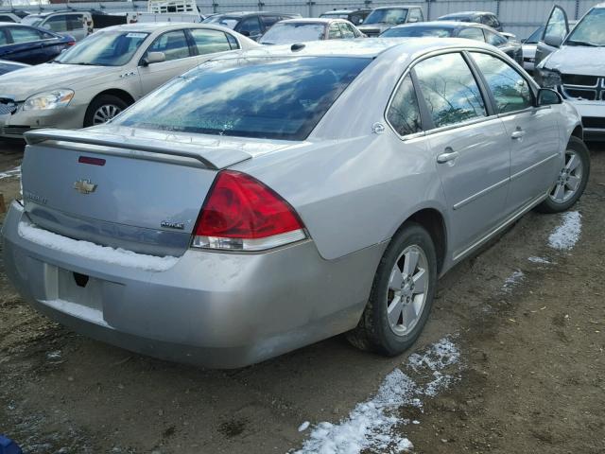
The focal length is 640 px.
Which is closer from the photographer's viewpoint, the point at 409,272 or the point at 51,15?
the point at 409,272

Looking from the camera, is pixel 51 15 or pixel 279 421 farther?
pixel 51 15

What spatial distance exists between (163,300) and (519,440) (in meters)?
1.59

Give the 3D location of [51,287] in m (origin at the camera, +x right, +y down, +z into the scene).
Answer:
(-1.12, 0.27, 2.84)

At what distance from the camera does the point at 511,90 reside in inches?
177

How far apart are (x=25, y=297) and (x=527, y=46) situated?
14415mm

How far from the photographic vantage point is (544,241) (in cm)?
505

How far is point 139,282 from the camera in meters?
2.51

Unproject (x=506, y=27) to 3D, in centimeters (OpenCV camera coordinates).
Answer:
(793, -775, 2491)

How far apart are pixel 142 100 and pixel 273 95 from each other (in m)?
0.96

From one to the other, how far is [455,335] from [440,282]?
2.56 feet

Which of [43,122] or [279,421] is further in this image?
[43,122]

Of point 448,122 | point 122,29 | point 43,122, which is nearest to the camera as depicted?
point 448,122

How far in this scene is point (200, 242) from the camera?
2.50 meters

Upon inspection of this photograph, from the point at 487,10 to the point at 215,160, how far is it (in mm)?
24943

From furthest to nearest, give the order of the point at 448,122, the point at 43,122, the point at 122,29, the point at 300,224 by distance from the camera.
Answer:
the point at 122,29 > the point at 43,122 > the point at 448,122 > the point at 300,224

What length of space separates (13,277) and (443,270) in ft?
7.53

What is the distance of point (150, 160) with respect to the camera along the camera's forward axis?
2.64 metres

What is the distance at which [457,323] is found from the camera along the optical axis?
3736mm

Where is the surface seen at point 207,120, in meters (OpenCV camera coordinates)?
(-0.49, -0.55, 3.28)

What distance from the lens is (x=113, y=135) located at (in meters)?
3.00

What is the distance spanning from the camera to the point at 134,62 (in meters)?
8.75

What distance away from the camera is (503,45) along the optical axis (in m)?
12.9
